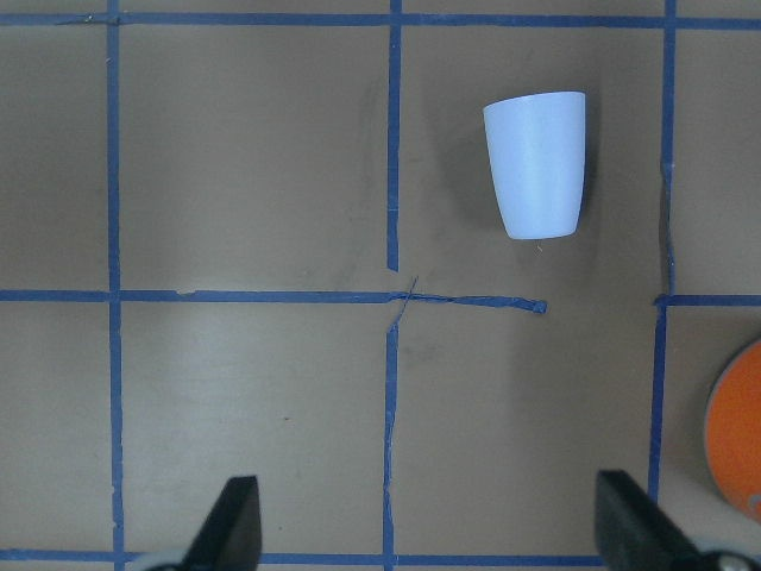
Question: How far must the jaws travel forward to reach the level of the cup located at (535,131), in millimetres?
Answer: 271 millimetres more.

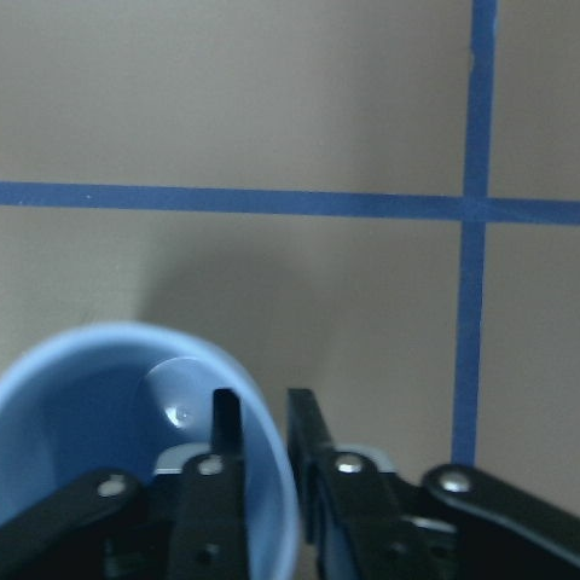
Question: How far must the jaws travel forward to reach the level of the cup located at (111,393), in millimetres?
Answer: 47 millimetres more.

